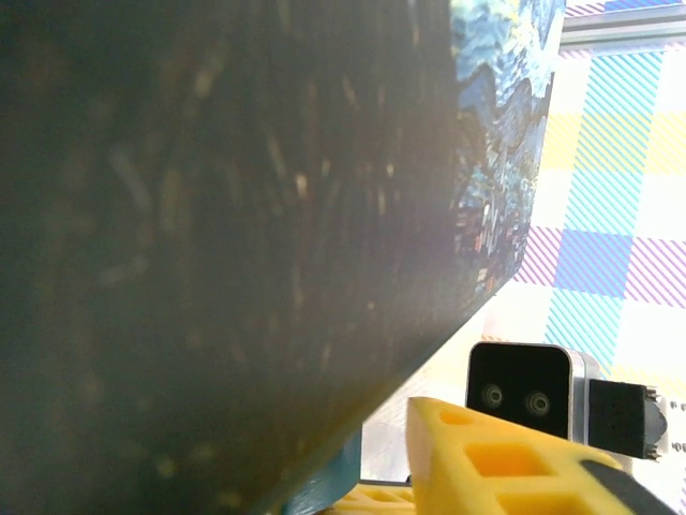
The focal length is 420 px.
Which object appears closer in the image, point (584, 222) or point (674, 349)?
point (674, 349)

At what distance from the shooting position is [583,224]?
598 millimetres

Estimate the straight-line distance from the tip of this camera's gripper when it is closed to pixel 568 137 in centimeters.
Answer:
67.1

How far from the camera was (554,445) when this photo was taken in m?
0.067

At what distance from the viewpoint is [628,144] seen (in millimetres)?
588

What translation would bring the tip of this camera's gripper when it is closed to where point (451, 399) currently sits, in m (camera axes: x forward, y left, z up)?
(0.363, -0.124, -0.118)

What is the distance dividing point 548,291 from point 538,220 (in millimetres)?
106

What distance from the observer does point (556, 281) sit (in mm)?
603

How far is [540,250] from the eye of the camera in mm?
619

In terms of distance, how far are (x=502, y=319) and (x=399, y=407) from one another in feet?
1.282

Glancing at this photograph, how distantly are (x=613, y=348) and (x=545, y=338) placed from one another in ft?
0.275

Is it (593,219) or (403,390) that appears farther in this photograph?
(593,219)

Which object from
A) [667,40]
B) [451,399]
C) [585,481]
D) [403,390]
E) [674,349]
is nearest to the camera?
[585,481]

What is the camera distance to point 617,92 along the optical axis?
604 mm

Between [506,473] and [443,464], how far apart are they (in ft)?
0.046

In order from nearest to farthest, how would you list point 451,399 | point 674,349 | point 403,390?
point 403,390, point 451,399, point 674,349

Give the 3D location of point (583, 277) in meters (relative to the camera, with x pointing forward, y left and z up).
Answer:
(0.588, -0.348, -0.026)

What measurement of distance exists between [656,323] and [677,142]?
9.71 inches

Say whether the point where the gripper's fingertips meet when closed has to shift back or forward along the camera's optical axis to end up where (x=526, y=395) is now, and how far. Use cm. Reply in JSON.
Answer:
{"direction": "forward", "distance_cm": 6.5}

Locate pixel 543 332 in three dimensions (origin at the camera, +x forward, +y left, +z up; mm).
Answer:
(600, -297, -105)

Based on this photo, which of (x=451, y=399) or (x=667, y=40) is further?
(x=667, y=40)

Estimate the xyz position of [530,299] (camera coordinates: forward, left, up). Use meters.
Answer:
(0.614, -0.283, -0.060)

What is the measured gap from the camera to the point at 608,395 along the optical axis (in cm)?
13.7

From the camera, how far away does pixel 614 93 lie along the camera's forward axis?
605 millimetres

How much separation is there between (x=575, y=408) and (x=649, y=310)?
1.736 ft

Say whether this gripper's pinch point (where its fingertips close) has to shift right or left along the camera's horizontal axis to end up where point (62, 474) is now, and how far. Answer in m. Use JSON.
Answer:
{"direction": "left", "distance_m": 0.023}

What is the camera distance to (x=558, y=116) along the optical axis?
0.636m
